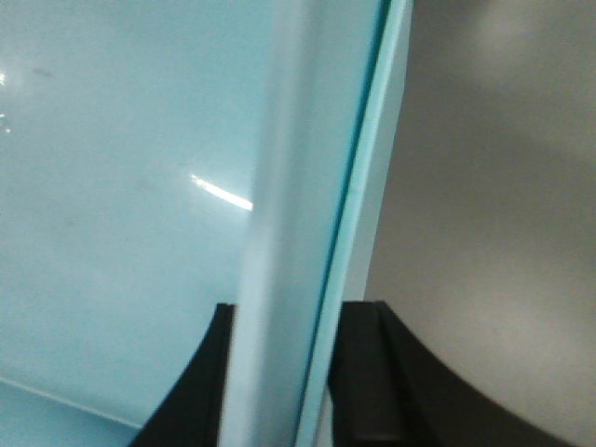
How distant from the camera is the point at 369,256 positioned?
0.354 m

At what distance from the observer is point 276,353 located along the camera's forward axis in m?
0.074

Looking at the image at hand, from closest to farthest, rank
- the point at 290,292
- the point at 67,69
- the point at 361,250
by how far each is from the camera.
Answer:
the point at 290,292, the point at 67,69, the point at 361,250

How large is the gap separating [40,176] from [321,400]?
183mm

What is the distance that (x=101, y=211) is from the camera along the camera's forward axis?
21.6 cm

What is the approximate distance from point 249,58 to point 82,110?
80mm

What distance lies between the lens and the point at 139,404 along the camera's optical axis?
0.743 ft

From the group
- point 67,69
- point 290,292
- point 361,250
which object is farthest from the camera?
point 361,250

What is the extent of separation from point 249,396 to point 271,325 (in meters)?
0.013

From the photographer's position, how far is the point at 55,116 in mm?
212

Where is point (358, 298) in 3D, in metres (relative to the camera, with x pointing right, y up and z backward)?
(0.043, -0.064, -0.330)

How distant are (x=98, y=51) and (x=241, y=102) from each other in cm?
6.7

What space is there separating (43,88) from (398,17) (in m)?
0.177

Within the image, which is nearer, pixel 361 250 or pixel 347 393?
pixel 347 393

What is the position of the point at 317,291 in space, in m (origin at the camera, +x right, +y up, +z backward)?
(0.004, -0.017, -0.095)

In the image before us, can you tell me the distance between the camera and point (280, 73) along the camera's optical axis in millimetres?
129

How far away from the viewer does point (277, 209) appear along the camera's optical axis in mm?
70

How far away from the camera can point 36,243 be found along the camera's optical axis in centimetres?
22.1

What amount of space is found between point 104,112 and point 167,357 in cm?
12.0

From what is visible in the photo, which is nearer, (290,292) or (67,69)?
(290,292)

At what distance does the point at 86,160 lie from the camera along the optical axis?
8.38 inches

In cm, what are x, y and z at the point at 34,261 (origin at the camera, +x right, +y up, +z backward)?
(-12.6, -2.5, -22.2)

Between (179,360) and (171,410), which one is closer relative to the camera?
(171,410)
